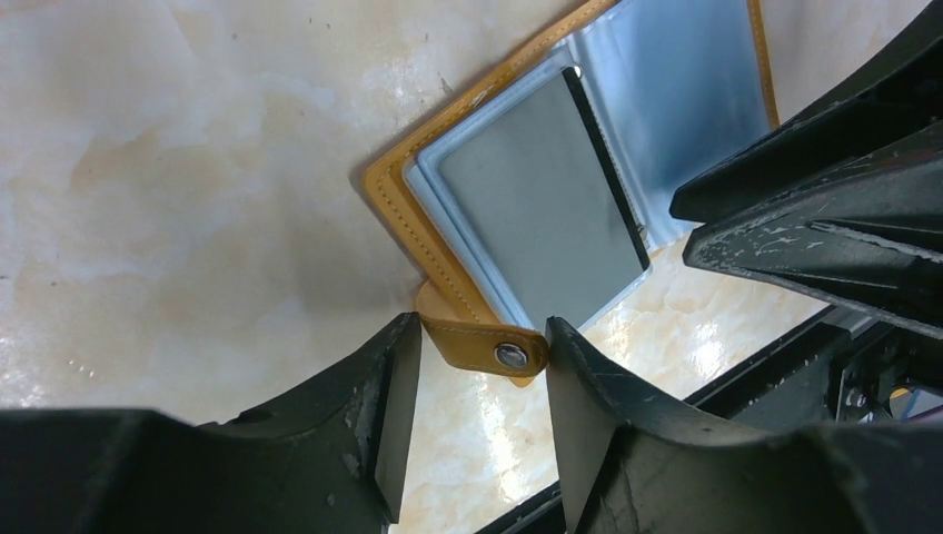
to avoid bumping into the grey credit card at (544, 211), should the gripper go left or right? left
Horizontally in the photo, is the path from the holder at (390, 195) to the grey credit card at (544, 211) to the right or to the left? right
